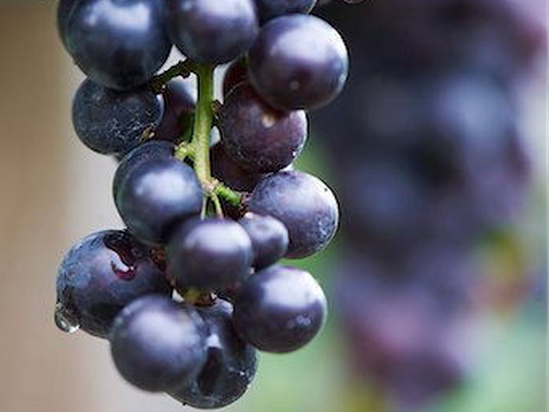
Question: the green stem near [203, 123], width
Give it in meters. Leave out the unit.
Answer: 0.003

Question: In this picture, how far from the camera is the dark purple grape near [105, 279] (meters)? Leave out the unit.
Answer: 0.270

Question: How far should the jaws open to grab the dark purple grape near [105, 279] (meters)? Leave out the unit.
Answer: 0.018

